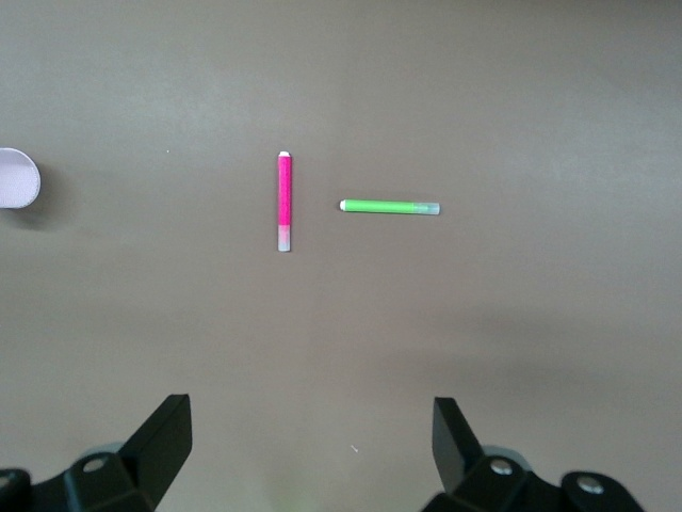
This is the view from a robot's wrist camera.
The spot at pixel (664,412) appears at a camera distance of 60.1 cm.
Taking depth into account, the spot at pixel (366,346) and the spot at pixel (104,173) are 43.7 cm apart.
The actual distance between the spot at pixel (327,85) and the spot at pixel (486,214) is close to 27.3 cm.
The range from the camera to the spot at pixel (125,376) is 61.4 cm.
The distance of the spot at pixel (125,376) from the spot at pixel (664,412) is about 80.1 cm.
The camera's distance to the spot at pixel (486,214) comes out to 56.1 cm.
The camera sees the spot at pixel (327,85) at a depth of 53.9 cm.
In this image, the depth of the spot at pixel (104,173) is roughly 56.5 cm.
